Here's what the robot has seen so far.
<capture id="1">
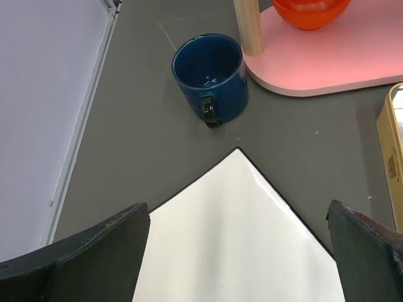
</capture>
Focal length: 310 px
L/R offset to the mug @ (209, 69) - 40 millimeters to the left
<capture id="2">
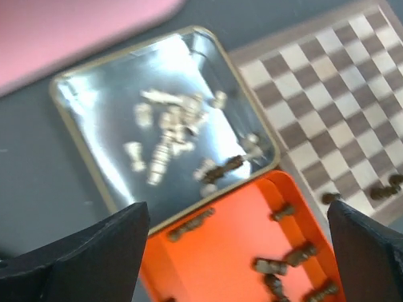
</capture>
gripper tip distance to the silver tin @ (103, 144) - 260 millimeters
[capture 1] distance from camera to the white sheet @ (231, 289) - 336 millimeters
